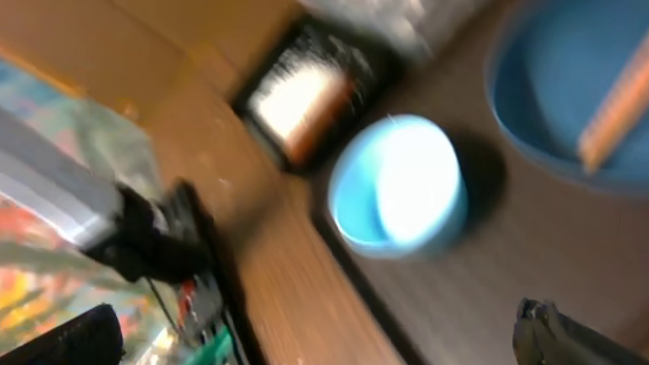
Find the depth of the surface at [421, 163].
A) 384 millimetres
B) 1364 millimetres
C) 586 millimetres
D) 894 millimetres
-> A) 384 millimetres
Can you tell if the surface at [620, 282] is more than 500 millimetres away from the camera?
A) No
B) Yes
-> A) No
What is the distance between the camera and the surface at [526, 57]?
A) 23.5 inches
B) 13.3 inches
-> B) 13.3 inches
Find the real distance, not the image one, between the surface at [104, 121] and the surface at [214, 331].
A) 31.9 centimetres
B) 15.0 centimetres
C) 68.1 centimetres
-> C) 68.1 centimetres
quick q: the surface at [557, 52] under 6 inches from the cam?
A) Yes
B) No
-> B) No
